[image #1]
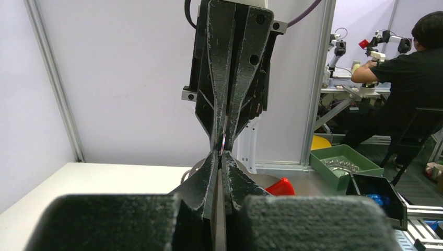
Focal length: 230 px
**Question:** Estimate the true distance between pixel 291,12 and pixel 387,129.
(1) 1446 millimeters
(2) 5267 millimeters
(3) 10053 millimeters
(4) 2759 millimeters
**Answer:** 1

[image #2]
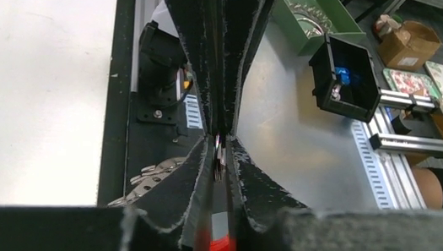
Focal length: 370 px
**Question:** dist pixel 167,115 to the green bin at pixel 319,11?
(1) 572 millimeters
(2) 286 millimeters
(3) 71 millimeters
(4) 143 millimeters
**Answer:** 1

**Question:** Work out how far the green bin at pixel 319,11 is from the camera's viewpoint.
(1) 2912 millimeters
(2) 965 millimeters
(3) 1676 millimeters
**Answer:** 2

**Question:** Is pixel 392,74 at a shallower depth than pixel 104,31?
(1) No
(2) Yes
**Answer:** 1

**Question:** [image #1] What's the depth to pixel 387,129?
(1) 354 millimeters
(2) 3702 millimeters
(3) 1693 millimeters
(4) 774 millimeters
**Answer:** 3

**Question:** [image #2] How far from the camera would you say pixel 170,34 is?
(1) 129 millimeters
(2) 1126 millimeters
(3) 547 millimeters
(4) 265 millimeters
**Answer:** 3

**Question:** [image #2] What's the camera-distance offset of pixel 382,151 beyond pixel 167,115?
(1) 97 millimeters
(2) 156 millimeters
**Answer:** 2

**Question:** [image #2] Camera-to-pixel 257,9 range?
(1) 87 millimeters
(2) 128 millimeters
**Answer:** 2

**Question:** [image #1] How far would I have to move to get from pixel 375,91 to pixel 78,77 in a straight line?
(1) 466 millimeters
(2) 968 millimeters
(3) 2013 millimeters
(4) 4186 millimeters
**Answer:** 3

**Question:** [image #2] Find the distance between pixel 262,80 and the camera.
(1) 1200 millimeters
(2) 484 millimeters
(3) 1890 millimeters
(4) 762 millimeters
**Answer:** 4

